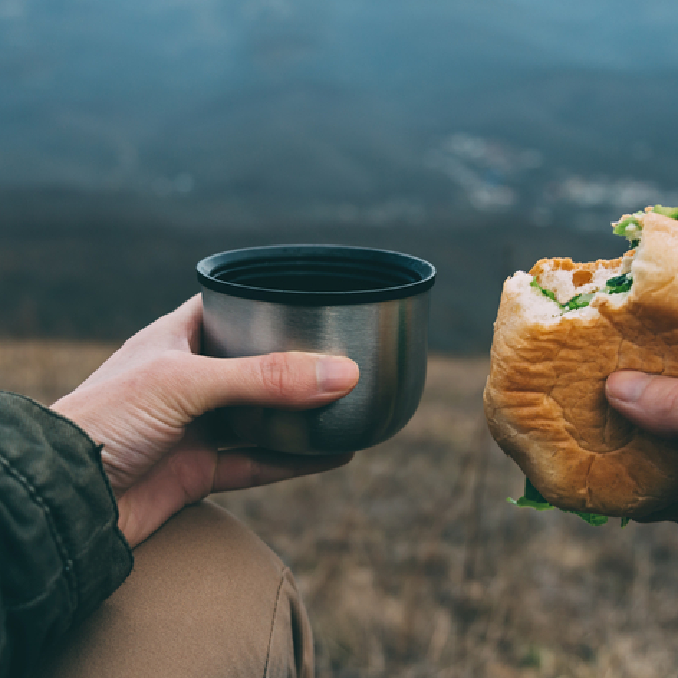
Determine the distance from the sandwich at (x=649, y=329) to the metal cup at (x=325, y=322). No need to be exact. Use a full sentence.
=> In the real scene, the sandwich at (x=649, y=329) and the metal cup at (x=325, y=322) are separated by 104 millimetres, point to point.
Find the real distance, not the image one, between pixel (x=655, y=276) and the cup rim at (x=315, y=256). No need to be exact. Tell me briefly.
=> Straight-line distance, pixel (x=655, y=276) to the cup rim at (x=315, y=256): 126 millimetres.
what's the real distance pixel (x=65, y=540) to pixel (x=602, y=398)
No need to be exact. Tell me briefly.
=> Straight-line distance, pixel (x=65, y=540) to pixel (x=602, y=398): 174 millimetres.
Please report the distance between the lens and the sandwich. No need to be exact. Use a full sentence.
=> Seen from the camera, the sandwich lies at a depth of 303 millimetres.
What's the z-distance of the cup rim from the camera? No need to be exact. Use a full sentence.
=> In this image, the depth of the cup rim is roughly 348 millimetres.
